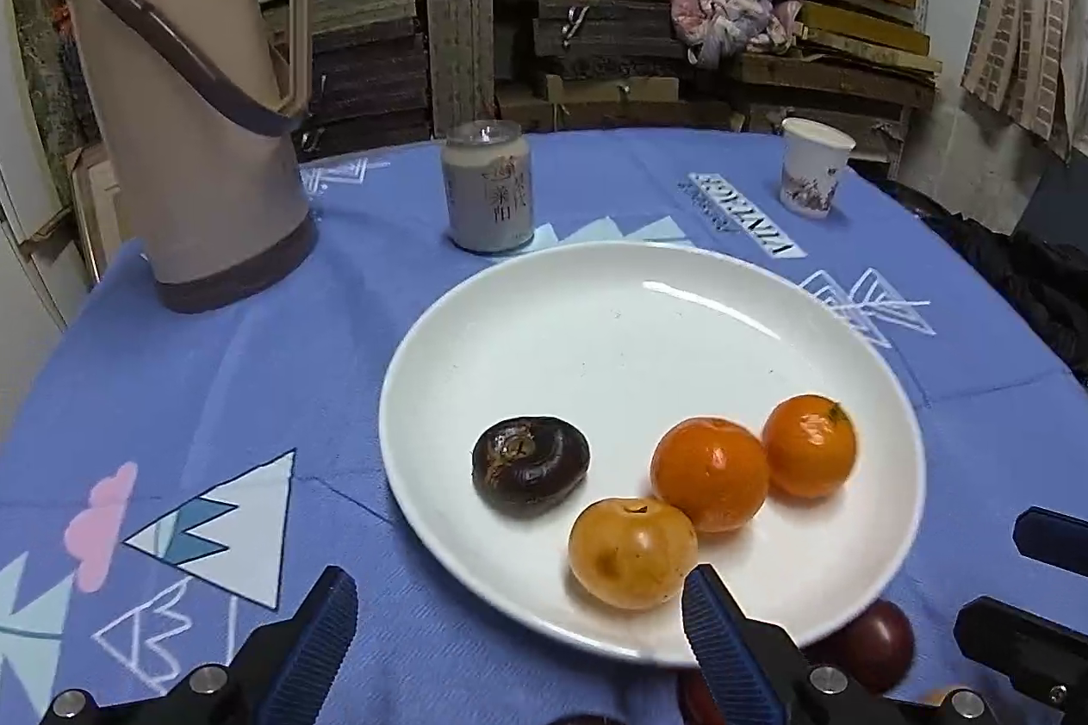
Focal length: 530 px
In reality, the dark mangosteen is 4.8 centimetres wide.
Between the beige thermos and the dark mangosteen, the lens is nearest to the dark mangosteen.
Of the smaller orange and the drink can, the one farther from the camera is the drink can.
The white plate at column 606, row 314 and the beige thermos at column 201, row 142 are 30.7 centimetres apart.
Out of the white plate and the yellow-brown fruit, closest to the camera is the yellow-brown fruit.
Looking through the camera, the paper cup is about 38.9 centimetres away.
